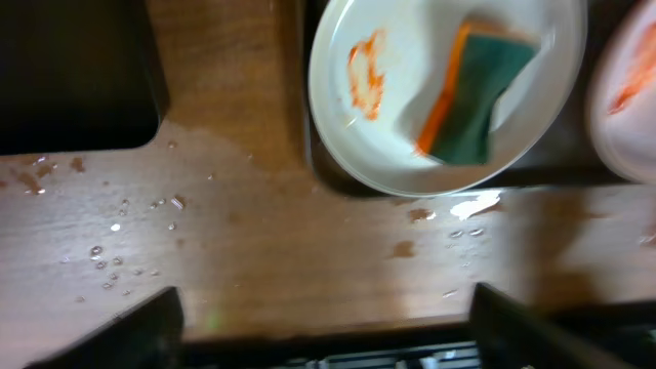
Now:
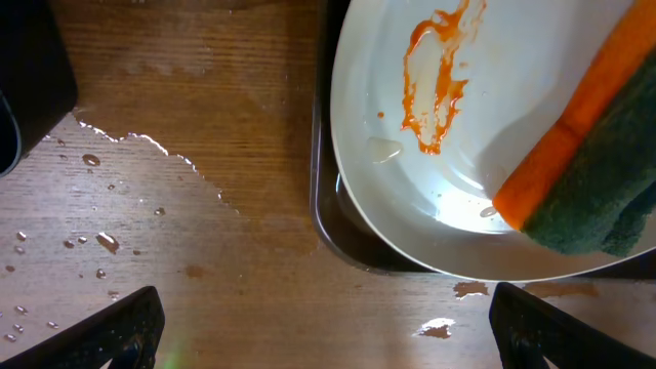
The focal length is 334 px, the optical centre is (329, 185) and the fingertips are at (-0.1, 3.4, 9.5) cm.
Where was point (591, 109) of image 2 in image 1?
[452, 83]
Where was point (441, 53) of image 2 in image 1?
[367, 62]
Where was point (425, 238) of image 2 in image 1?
[380, 173]
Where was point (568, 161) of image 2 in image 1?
[445, 113]
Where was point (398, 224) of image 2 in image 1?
[362, 166]
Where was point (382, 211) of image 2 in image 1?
[351, 158]
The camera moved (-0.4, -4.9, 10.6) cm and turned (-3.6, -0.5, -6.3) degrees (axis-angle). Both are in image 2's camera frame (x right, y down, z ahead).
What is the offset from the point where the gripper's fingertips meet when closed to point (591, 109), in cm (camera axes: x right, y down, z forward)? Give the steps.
In image 1: (452, 83)
Lens distortion: small
Without the rotation = (452, 83) rotated by (3.6, 0.5, 6.3) degrees = (470, 74)
Disparity in x = 470 - 591 = -121 px
Pixels from centre = 470 - 329 = 141 px
Depth = (focal length * move right - pixels from centre * move ahead) / disparity = (334 * (-0.4) - 141 * 10.6) / (-121) = (-133.6 - 1494.6) / (-121) = -1628.2 / (-121) = 13.5 cm
Right of the camera ≈ 10.8 cm
Down from the camera ≈ -3.1 cm
From the fingertips = (right, down, depth) - fingertips = (10.8, -3.1, 13.5) - (-0.1, 3.4, 9.5) = (10.9, -6.5, 4.0) cm
Between the fingers? no
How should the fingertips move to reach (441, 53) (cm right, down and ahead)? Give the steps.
In image 1: (367, 62)
Lens distortion: small
Without the rotation = (367, 62) rotated by (3.6, 0.5, 6.3) degrees = (386, 43)
Disparity in x = 386 - 441 = -55 px
Pixels from centre = 386 - 329 = 57 px
Depth = (focal length * move right - pixels from centre * move ahead) / disparity = (334 * (-0.4) - 57 * 10.6) / (-55) = (-133.6 - 604.2) / (-55) = -737.8 / (-55) = 13.4 cm
Right of the camera = (x - centre x) * depth / focal length = (441 - 329) * 13.4 / 334 = 4.5 cm
Down from the camera = (y - centre y) * depth / focal length = (53 - 185) * 13.4 / 334 = -5.3 cm
From the fingertips = (right, down, depth) - fingertips = (4.5, -5.3, 13.4) - (-0.1, 3.4, 9.5) = (4.6, -8.7, 3.9) cm
Between the fingers? no
